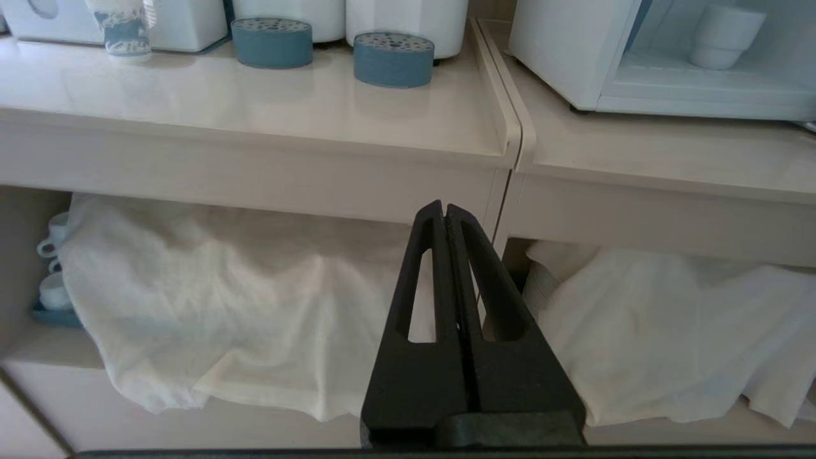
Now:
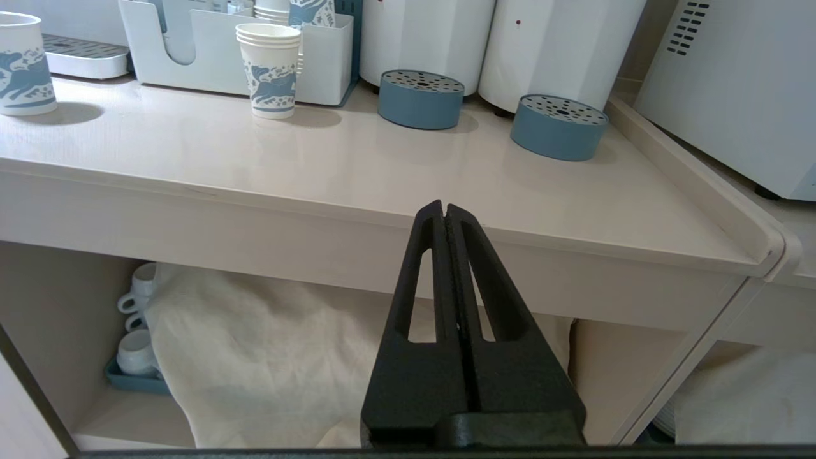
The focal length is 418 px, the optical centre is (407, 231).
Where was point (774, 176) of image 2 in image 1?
[574, 90]
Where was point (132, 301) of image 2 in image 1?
[51, 246]
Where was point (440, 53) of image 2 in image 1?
[296, 2]
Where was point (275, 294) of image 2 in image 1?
[170, 231]
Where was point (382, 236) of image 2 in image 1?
[183, 146]
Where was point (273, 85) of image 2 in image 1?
[118, 31]
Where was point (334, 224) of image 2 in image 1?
[140, 137]
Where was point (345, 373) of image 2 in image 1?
[233, 298]
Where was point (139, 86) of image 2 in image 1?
[17, 41]
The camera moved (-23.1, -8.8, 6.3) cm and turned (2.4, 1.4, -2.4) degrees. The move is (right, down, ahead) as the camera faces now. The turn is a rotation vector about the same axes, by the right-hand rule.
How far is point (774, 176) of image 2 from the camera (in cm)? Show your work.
Match in image 1: (574, 90)
Lens distortion: small
Corrected for the turn = (574, 90) rotated by (-2.4, -1.4, 2.4) degrees = (565, 117)
Disparity in x = 565 - 774 = -209 px
Pixels from centre = 565 - 407 = 158 px
Depth = (focal length · move right - pixels from centre · move ahead) / disparity = (418 · (-23.1) - 158 · 6.3) / (-209) = (-9655.8 - 995.4) / (-209) = -10651.2 / (-209) = 51.0 cm
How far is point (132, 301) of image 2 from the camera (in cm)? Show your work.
Match in image 1: (51, 246)
Lens distortion: small
Corrected for the turn = (51, 246) rotated by (-2.4, -1.4, 2.4) degrees = (32, 249)
Disparity in x = 32 - 132 = -100 px
Pixels from centre = 32 - 407 = -375 px
Depth = (focal length · move right - pixels from centre · move ahead) / disparity = (418 · (-23.1) - (-375) · 6.3) / (-100) = (-9655.8 - (-2362.5)) / (-100) = -7293.3 / (-100) = 72.9 cm
